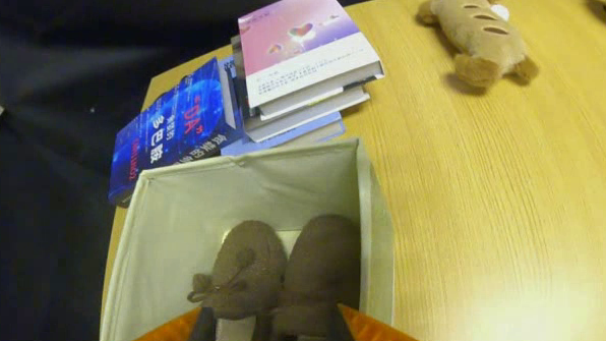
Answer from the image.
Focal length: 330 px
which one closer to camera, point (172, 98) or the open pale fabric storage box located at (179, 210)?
The open pale fabric storage box located at (179, 210).

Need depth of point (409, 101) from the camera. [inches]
16.7 in.

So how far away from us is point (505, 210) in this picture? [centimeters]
30.6 cm.

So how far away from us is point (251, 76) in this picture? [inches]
15.7 in.

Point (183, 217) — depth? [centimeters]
30.3 cm.

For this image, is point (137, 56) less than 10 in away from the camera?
No.

